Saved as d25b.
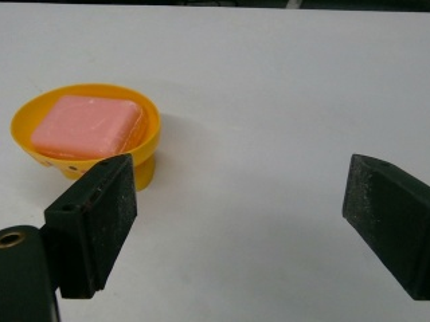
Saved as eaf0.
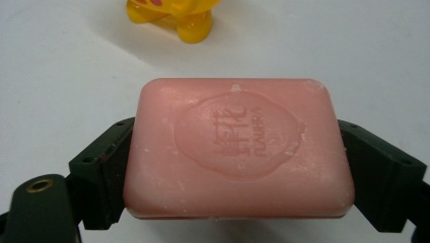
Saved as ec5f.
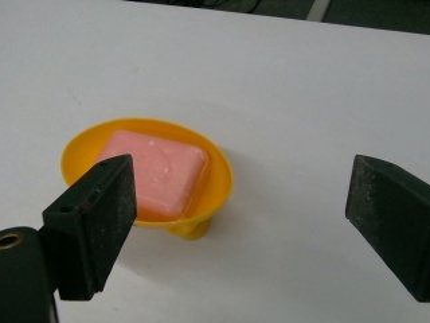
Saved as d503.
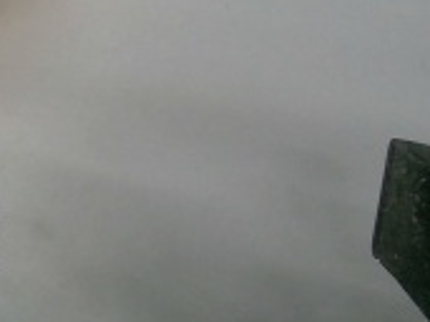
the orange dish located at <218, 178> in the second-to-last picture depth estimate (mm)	198
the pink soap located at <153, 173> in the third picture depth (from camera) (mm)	194
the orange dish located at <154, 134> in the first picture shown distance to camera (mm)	201
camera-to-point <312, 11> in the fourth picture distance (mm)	165
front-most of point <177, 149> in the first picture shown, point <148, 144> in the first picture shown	point <148, 144> in the first picture shown
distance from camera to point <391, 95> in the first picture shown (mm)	258
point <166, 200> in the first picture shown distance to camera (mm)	232
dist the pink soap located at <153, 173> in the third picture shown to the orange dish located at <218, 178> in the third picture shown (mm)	43
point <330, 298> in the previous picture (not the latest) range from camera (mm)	191
